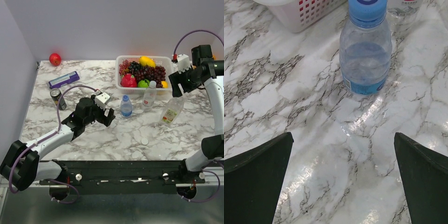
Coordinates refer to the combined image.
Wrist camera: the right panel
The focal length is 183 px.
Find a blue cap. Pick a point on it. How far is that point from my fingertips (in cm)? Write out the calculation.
Where the fingertips would meet: pixel (342, 137), depth: about 14.9 cm
Blue cap: pixel (367, 9), depth: about 13.9 cm
Ahead = object depth - fingertip depth = 13.9 - 14.9 = -1.0 cm
Right of the fingertips: about 1.9 cm
Down from the fingertips: about -9.9 cm
Distance = sqrt(ahead^2 + right^2 + down^2) = sqrt((-1.0)^2 + 1.9^2 + (-9.9)^2) = 10.1 cm
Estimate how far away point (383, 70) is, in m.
0.218
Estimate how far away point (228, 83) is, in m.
0.288
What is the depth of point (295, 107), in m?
0.283
